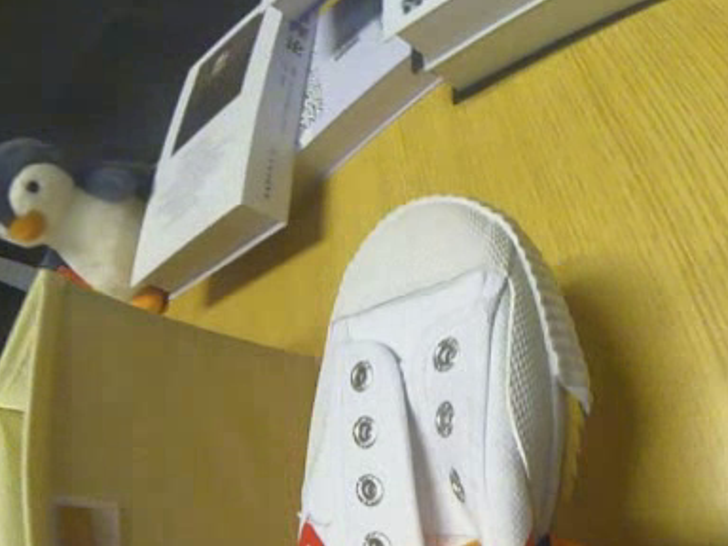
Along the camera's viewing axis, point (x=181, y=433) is 27 cm out.
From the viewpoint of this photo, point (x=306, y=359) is 35 cm away.
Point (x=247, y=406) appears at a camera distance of 30 cm.
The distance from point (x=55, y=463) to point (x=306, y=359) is 17 cm.
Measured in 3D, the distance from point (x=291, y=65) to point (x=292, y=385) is 28 cm.
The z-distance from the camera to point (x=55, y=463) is 21 cm.
